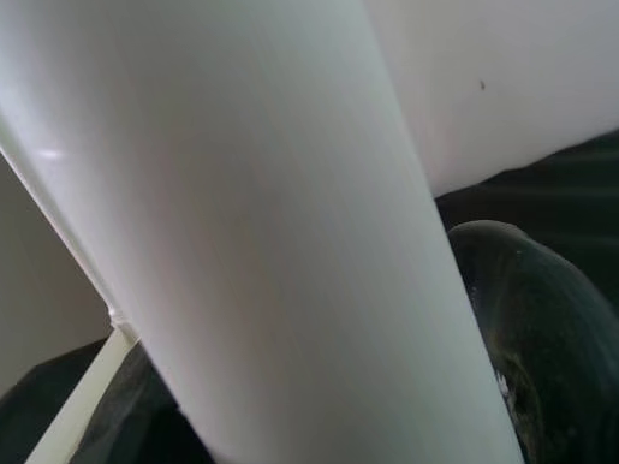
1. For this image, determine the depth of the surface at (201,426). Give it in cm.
About 6.3 cm
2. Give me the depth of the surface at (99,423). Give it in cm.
About 6.4 cm
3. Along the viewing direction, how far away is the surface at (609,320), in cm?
About 6.0 cm
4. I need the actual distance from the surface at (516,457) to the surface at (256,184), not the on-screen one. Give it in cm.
About 4.8 cm
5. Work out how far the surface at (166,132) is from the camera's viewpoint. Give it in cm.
About 5.5 cm
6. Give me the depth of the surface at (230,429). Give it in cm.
About 6.0 cm
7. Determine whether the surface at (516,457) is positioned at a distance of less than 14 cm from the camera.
Yes
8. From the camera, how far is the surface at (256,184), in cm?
About 5.7 cm
